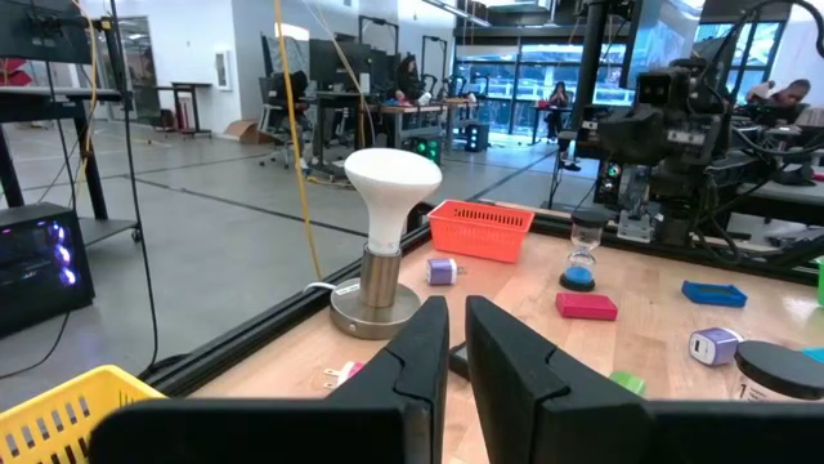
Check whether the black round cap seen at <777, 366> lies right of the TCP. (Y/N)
Y
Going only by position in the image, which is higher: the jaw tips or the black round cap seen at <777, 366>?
the jaw tips
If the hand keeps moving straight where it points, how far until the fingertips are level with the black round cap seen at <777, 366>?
10.4 cm
